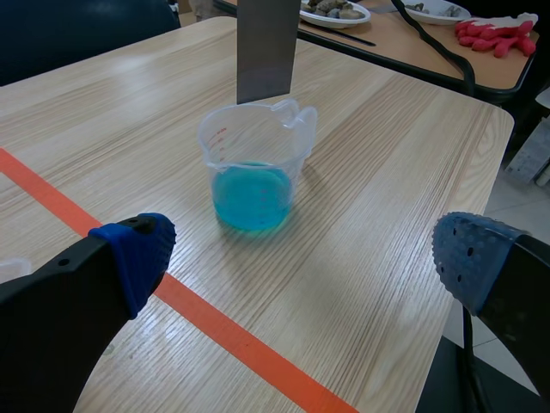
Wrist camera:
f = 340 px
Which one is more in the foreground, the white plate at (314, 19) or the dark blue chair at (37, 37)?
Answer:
The dark blue chair
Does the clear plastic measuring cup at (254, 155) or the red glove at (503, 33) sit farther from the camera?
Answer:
The red glove
